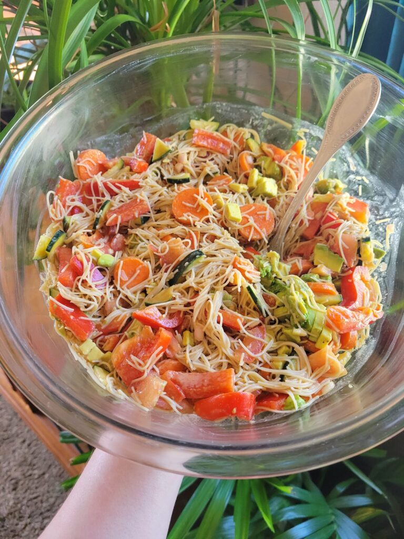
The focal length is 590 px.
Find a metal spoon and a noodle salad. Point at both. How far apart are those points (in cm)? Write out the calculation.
Metal spoon: pixel (334, 138), depth ≈ 36.5 cm
Noodle salad: pixel (209, 275), depth ≈ 36.1 cm
Offset in the image plane ≈ 11.5 cm
Depth offset = 36.5 - 36.1 = 0.4 cm
Total distance = sqrt(offset in the image plane^2 + depth offset^2) = sqrt(11.5^2 + 0.4^2) = 11.5 cm
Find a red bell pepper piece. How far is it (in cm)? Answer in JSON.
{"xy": [202, 382], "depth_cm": 32.5}
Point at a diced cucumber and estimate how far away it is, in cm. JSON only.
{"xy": [186, 265], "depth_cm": 35.9}
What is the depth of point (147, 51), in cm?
40.7
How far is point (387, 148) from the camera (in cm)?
40.0
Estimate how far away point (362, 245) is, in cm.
37.6
